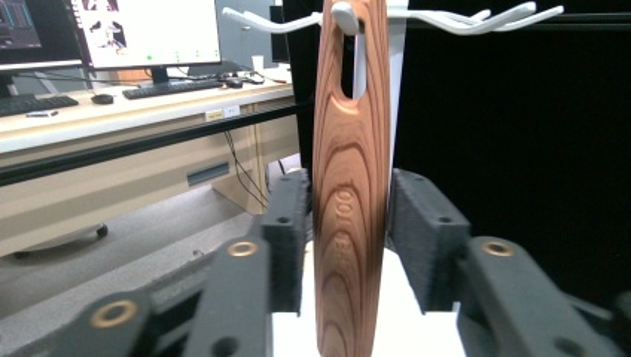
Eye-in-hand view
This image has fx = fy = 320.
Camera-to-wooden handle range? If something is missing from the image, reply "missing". 0.09 m.
